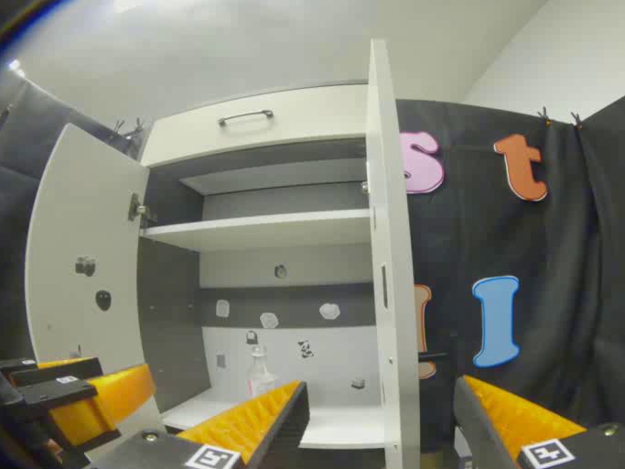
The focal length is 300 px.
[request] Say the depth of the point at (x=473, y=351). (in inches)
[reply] 26.8 in
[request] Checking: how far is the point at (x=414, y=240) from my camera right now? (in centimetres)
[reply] 76.9 cm
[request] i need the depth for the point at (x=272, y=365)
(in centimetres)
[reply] 69.2 cm
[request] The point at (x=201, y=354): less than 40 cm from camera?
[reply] no
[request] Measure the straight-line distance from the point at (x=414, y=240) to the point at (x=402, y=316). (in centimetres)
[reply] 62.6 cm
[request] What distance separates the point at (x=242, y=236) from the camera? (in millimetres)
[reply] 614 mm
